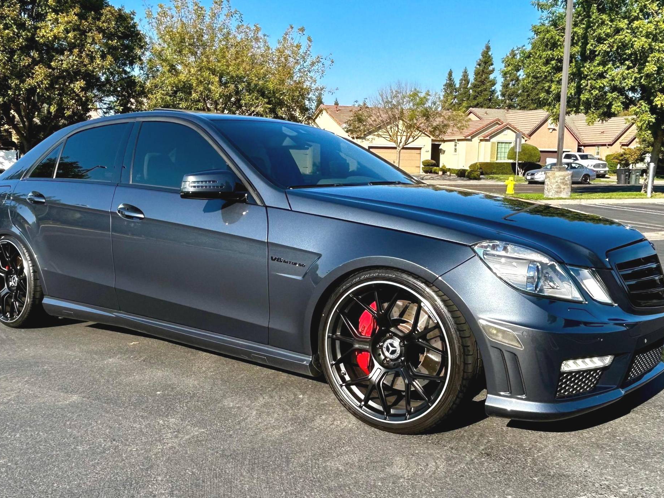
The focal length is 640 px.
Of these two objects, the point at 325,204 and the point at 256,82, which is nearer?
the point at 325,204

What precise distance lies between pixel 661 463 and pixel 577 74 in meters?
25.6

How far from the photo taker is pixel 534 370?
284cm

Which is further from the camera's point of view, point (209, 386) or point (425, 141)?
point (425, 141)

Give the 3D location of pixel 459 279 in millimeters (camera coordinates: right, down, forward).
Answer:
(580, 140, 2942)

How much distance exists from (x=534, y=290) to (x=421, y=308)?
1.79 ft

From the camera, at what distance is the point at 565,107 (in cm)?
2148

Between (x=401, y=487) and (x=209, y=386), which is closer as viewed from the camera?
(x=401, y=487)

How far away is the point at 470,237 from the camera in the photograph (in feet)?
9.87

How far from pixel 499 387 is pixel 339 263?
977 mm

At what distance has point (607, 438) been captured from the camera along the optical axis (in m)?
3.20

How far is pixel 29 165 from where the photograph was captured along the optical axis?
504cm

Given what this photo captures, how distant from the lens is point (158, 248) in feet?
12.9

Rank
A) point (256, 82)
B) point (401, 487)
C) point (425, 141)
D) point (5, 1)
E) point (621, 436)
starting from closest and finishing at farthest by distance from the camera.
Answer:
point (401, 487) → point (621, 436) → point (5, 1) → point (256, 82) → point (425, 141)

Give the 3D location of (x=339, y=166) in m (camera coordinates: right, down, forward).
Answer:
(0.05, -0.56, 4.32)

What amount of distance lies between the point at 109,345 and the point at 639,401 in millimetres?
3575

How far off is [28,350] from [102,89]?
26072 mm

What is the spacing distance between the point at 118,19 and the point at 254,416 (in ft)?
94.5

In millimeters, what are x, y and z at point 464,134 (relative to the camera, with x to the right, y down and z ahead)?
(11089, -9566, 53794)

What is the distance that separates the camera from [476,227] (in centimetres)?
309

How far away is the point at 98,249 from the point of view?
4286 mm

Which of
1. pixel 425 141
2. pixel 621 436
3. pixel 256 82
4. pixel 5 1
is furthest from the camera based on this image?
pixel 425 141

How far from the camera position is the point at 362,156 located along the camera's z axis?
15.5 ft
